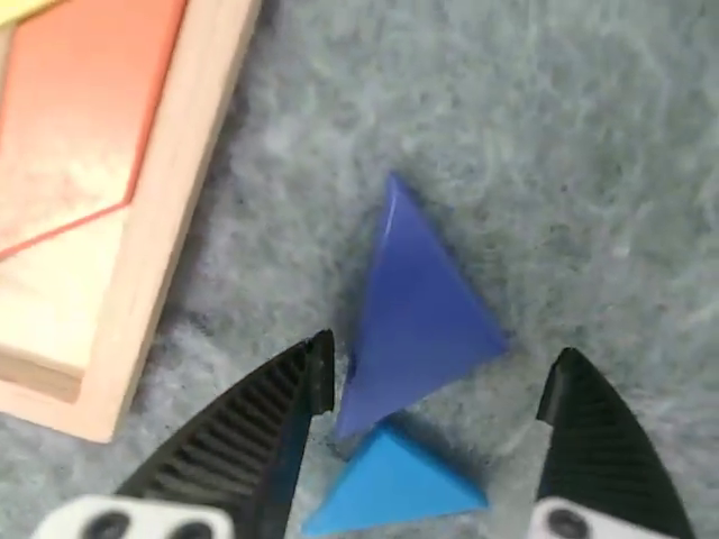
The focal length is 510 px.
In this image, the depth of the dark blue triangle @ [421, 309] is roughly 110 millimetres.
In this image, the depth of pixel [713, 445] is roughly 130 millimetres.
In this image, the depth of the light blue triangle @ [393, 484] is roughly 124 millimetres.
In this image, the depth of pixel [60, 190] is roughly 99 millimetres.
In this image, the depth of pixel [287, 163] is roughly 104 millimetres.
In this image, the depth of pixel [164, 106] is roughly 92 millimetres.
